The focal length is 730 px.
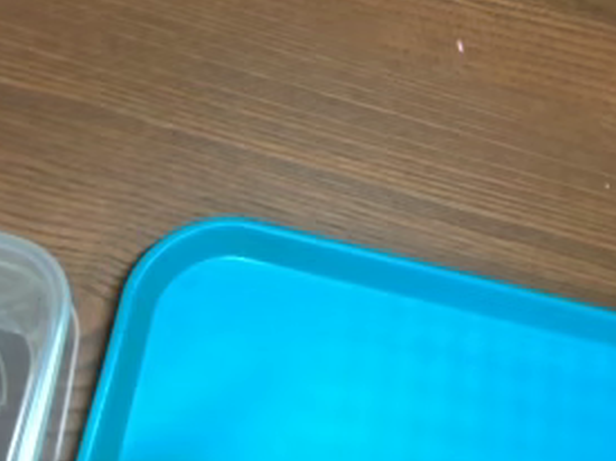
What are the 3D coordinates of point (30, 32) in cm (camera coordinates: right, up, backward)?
(-13.2, 9.4, -34.3)

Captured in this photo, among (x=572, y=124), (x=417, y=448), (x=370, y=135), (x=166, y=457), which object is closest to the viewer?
(x=166, y=457)

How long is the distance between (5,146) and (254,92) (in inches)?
4.74

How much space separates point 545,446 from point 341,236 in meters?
0.142

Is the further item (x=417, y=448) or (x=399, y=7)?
(x=399, y=7)

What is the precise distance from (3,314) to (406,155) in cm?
20.9

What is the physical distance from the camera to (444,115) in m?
0.397

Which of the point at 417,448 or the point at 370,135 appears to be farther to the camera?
the point at 370,135

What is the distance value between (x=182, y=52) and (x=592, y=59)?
251 millimetres

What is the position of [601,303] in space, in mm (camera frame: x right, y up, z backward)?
(158, -39, -392)

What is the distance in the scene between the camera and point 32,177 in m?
0.324

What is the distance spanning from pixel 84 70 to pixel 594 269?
11.26 inches

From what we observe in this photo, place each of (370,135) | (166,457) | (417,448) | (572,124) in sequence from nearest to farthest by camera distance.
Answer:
(166,457) < (417,448) < (370,135) < (572,124)

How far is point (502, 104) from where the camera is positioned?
411 mm

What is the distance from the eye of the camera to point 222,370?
32.2cm

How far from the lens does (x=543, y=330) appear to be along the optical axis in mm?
372

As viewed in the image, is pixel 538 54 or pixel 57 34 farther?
pixel 538 54

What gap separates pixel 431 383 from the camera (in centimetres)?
34.7

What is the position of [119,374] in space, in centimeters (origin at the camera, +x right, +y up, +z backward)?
(-7.7, -5.9, -30.1)

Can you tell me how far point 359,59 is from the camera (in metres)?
0.391

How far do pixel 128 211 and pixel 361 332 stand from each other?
12.1cm

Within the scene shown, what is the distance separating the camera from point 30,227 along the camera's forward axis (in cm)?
31.8

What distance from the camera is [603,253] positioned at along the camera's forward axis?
15.82 inches
